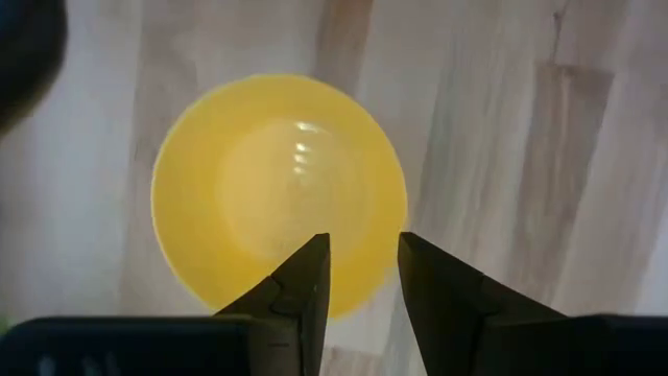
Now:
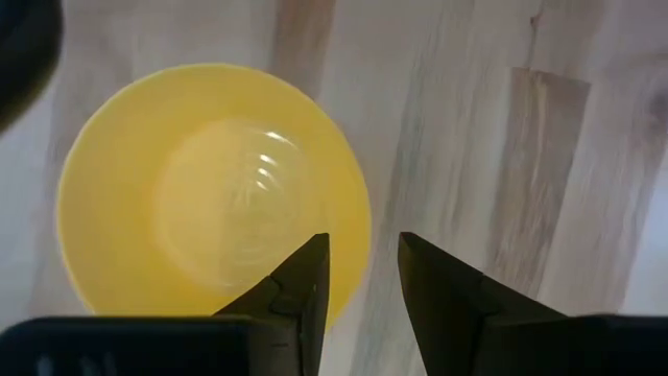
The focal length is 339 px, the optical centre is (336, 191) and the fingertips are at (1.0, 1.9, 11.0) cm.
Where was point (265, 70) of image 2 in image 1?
[310, 74]
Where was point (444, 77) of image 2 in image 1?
[471, 72]
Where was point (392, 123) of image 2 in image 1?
[424, 117]
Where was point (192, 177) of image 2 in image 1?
[251, 170]
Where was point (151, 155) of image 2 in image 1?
[219, 153]
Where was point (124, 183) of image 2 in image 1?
[198, 178]
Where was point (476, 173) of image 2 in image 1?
[502, 163]
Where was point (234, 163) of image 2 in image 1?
[286, 156]
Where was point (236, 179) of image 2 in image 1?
[288, 170]
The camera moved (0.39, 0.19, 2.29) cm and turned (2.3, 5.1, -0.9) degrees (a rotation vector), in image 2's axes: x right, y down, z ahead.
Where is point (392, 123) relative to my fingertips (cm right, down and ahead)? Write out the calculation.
Same point in image 1: (424, 117)
Lens distortion: small
Corrected for the turn = (424, 117) rotated by (-2.3, -5.1, 0.9) degrees = (393, 134)
Parallax in y = 134 - 123 = 11 px
Pixels from centre = 134 - 191 = -57 px
Depth = (focal length * move down - pixels from centre * move ahead) / parallax = (339 * 0.19 - (-57) * 2.29) / 11 = (64.41 - (-130.53)) / 11 = 194.94 / 11 = 17.7 cm
Right of the camera = (x - centre x) * depth / focal length = (392 - 336) * 17.7 / 339 = 2.9 cm
Down from the camera = (y - centre y) * depth / focal length = (123 - 191) * 17.7 / 339 = -3.6 cm
From the fingertips = (right, down, depth) - fingertips = (2.9, -3.6, 17.7) - (1.0, 1.9, 11.0) = (1.9, -5.5, 6.7) cm
Between the fingers? no
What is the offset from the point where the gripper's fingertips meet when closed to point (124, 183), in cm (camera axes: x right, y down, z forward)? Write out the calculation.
Same point in image 1: (198, 178)
Lens distortion: small
Corrected for the turn = (198, 178) rotated by (-2.3, -5.1, 0.9) degrees = (162, 189)
Parallax in x = 162 - 124 = 38 px
Pixels from centre = 162 - 336 = -174 px
Depth = (focal length * move right - pixels from centre * move ahead) / parallax = (339 * 0.39 - (-174) * 2.29) / 38 = (132.21 - (-398.46)) / 38 = 530.67 / 38 = 14.0 cm
Right of the camera = (x - centre x) * depth / focal length = (124 - 336) * 14.0 / 339 = -8.8 cm
Down from the camera = (y - centre y) * depth / focal length = (183 - 191) * 14.0 / 339 = -0.3 cm
From the fingertips = (right, down, depth) - fingertips = (-8.8, -0.3, 14.0) - (1.0, 1.9, 11.0) = (-9.8, -2.2, 3.0) cm
Between the fingers? no
